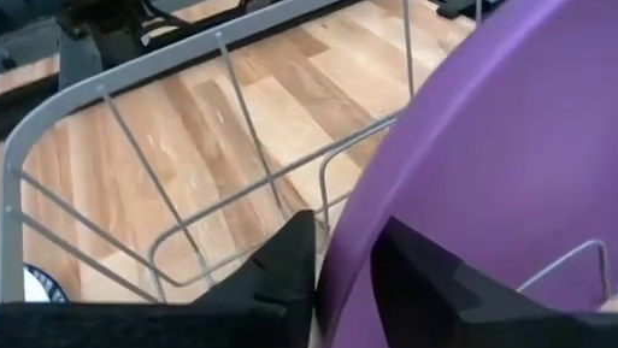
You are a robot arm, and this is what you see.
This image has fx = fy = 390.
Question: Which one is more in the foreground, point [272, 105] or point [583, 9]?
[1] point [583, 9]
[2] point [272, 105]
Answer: [1]

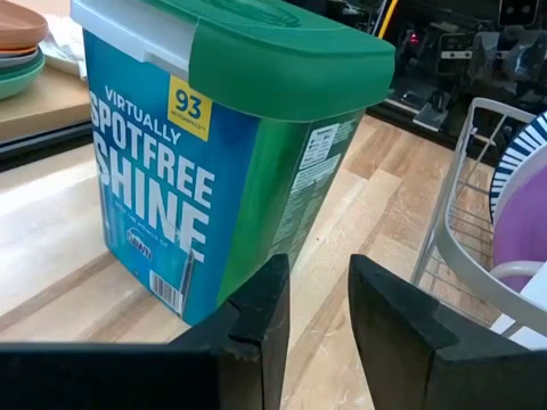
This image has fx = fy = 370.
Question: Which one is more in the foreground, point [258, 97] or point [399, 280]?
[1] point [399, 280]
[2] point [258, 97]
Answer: [1]

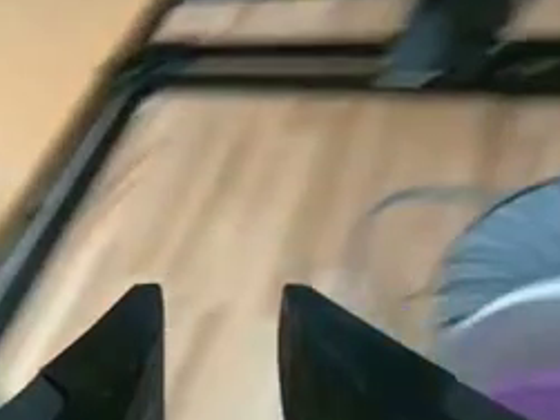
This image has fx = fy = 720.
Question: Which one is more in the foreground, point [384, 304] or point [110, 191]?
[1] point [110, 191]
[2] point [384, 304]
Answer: [2]

